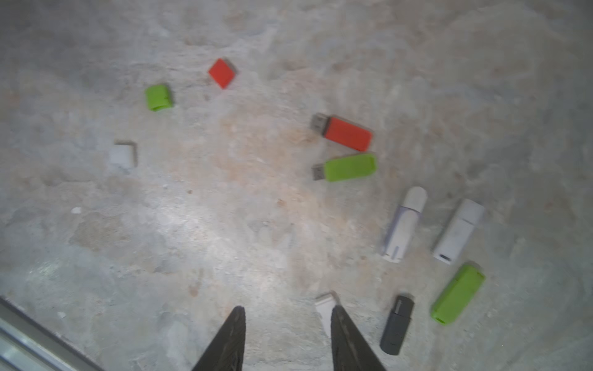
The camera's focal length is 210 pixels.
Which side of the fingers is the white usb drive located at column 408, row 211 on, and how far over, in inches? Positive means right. +4.2
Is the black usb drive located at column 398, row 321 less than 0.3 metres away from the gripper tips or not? Yep
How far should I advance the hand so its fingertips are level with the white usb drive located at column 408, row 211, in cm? 10.0
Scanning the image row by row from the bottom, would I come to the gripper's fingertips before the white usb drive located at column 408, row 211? Yep
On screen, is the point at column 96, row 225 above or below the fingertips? Above
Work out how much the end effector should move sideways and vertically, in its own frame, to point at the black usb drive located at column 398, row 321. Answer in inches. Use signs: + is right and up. +4.2, -4.1
